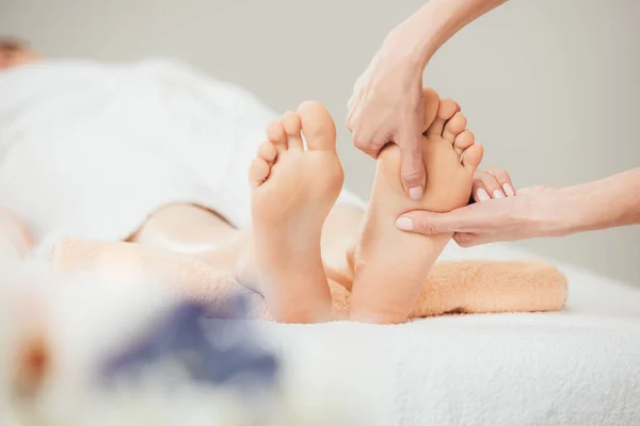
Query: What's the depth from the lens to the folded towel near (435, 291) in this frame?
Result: 111.1 centimeters from the camera.
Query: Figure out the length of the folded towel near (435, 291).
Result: It measures roughly 54.0 centimeters.
